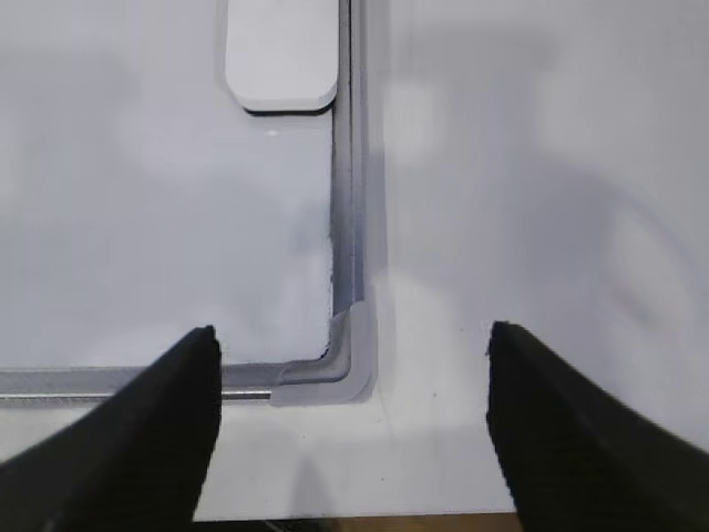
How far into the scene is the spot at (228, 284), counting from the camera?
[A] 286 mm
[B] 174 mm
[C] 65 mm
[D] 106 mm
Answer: [A]
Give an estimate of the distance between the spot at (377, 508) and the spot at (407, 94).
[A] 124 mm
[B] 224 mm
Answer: [B]
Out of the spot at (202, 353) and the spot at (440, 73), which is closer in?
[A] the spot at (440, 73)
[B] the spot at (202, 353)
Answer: [B]
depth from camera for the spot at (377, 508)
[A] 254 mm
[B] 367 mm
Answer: [A]
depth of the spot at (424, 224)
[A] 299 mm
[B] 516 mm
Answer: [A]
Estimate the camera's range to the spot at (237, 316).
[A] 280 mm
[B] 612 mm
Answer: [A]
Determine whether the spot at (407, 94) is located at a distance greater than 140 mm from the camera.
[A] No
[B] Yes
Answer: [B]
